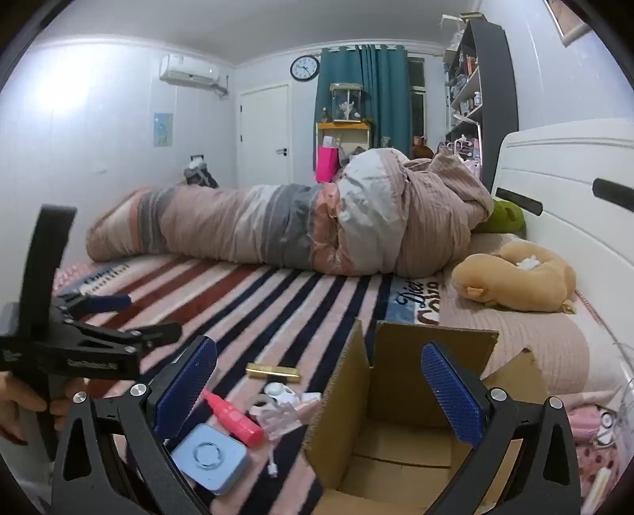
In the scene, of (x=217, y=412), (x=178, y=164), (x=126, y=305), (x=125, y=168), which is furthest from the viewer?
(x=178, y=164)

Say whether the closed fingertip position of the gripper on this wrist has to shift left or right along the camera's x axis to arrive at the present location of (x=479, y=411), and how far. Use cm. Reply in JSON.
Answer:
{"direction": "right", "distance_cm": 5.4}

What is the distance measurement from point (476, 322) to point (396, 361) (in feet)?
0.776

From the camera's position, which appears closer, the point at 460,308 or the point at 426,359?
the point at 426,359

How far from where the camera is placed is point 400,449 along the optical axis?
24.3cm

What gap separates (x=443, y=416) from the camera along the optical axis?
245mm

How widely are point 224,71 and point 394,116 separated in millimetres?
2518

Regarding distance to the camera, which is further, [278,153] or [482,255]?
[278,153]

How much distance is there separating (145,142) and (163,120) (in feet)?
1.200

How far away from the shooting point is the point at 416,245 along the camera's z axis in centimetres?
60.2

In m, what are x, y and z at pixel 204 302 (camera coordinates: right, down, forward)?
(-0.286, 0.081, 0.575)

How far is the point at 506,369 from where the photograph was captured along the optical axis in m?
0.187

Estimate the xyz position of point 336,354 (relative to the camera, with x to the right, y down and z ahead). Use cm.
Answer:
(3.8, 15.5, 43.0)

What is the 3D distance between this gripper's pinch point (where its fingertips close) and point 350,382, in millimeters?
101

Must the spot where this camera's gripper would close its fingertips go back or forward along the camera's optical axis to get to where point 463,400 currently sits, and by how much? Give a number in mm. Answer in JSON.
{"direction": "back", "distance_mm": 60}

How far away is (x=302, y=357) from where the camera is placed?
1.379 ft

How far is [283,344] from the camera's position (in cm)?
45.4

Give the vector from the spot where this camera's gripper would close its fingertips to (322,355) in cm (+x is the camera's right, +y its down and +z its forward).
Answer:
(1.0, 11.8, 29.8)

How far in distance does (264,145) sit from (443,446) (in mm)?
3640

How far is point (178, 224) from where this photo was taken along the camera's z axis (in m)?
0.736

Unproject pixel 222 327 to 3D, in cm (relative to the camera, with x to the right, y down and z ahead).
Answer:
(-20.3, 12.4, 49.0)

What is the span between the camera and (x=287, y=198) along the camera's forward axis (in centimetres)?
71.2

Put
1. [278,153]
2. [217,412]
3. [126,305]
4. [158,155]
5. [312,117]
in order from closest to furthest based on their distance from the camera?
[126,305] → [217,412] → [158,155] → [312,117] → [278,153]

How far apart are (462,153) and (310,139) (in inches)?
76.80

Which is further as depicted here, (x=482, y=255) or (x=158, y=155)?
(x=158, y=155)

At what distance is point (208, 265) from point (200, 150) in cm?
265.1

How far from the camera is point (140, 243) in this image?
2.566 ft
